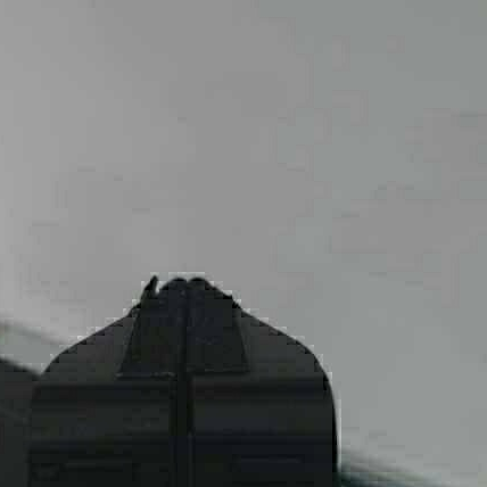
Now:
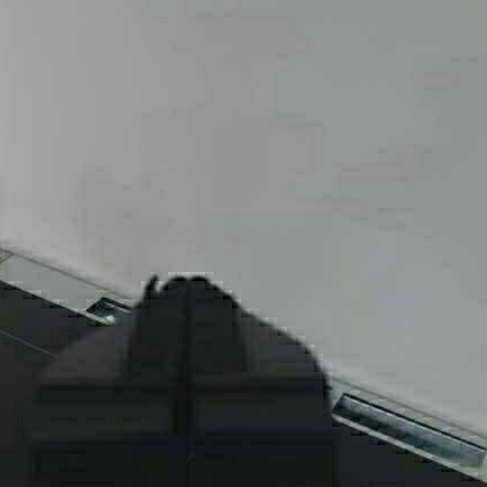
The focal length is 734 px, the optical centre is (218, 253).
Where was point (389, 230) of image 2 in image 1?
[388, 299]
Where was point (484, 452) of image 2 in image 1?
out of view
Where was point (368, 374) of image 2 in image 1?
[371, 445]
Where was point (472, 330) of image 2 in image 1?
[475, 399]
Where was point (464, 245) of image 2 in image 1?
[463, 313]
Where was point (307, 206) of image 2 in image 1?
[305, 277]
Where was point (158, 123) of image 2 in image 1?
[155, 197]
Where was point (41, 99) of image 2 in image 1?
[39, 174]
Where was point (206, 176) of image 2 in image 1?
[204, 249]
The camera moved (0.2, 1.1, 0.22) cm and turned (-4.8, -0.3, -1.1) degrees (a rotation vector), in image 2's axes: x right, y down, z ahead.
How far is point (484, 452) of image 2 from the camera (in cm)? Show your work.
In image 1: out of view, so can't triangulate
Depth ≈ 73.6 cm
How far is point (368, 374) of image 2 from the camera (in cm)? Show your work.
In image 1: (371, 445)
Lens distortion: small
Corrected for the turn = (371, 445) rotated by (4.8, 0.3, 1.1) degrees = (369, 384)
Disparity in y = 384 − 374 = 10 px
Pixels from centre = 384 − 253 = 131 px
Depth = (focal length × move down − pixels from centre × move ahead) / disparity = (734 × 1.1 − 131 × 0.22) / 10 = (807.4 − 28.82) / 10 = 778.58 / 10 = 77.9 cm
